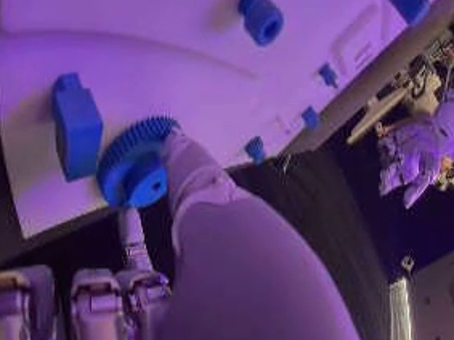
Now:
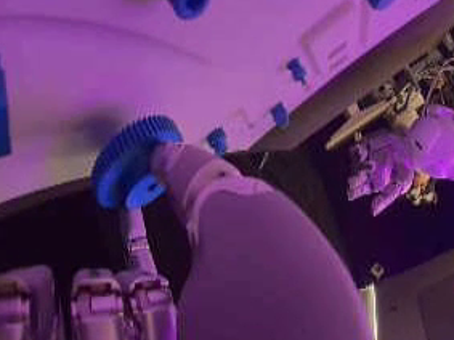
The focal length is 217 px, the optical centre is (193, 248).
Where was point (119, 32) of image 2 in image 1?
[188, 54]
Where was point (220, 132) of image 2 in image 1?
[258, 140]
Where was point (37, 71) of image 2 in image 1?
[113, 89]
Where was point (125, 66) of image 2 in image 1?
[189, 85]
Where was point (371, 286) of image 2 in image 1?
[403, 279]
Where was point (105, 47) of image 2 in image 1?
[175, 67]
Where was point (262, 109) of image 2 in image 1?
[294, 115]
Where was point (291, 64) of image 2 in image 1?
[322, 70]
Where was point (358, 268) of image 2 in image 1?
[389, 263]
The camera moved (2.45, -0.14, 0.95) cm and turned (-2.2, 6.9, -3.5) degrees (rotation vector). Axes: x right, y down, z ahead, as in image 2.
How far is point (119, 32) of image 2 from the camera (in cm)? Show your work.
Match in image 1: (188, 54)
Lens distortion: too large to triangulate
Estimated depth: about 7.4 cm
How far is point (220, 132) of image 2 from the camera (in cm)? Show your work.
Match in image 1: (258, 140)
Lens distortion: too large to triangulate
Estimated depth: about 22.6 cm
